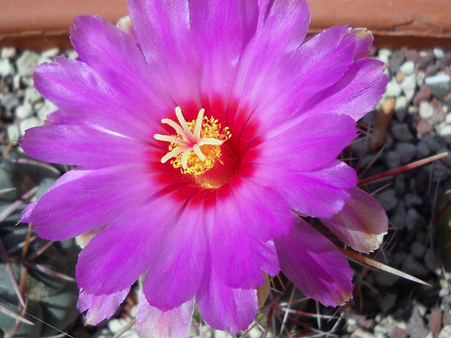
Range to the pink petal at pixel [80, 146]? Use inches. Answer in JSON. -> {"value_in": 5.7}
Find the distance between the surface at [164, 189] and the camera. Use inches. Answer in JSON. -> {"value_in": 6.2}
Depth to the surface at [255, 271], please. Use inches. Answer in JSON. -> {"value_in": 5.0}
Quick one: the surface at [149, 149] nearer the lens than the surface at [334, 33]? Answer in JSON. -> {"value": false}
